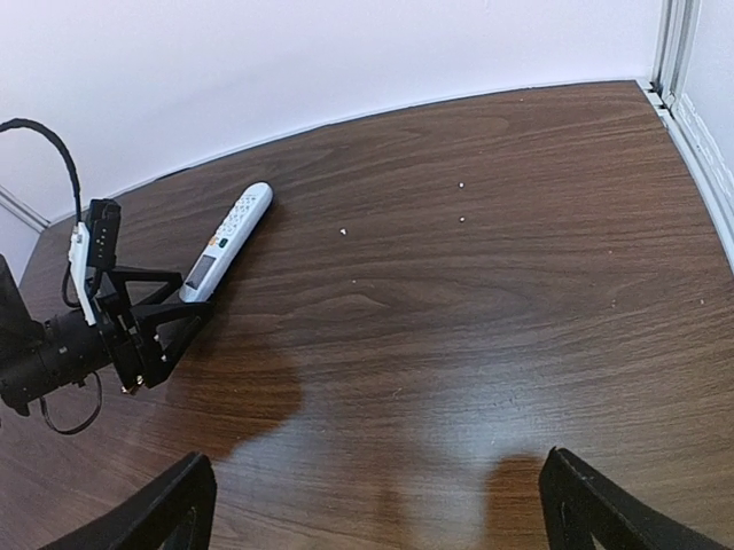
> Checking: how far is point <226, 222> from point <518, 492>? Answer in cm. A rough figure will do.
35 centimeters
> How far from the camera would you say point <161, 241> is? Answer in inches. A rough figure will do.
17 inches
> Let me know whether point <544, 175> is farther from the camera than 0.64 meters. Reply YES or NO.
NO
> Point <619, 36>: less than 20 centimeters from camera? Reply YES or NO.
NO
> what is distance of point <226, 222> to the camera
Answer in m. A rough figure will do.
0.37 meters
